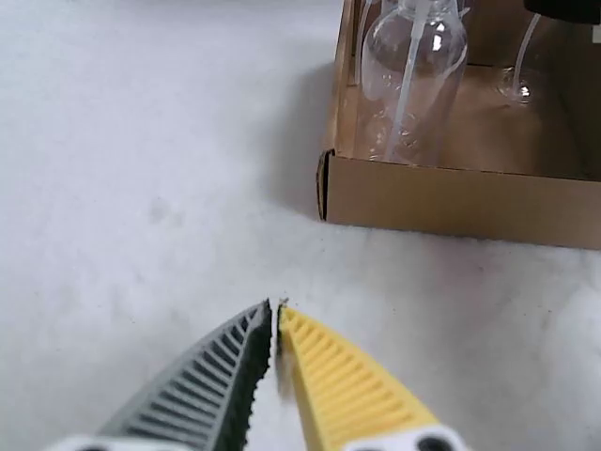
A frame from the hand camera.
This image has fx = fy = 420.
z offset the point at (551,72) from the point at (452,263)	8.3 cm
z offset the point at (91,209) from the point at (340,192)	3.2 cm
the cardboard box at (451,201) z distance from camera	19.4 cm
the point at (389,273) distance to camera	20.5 cm
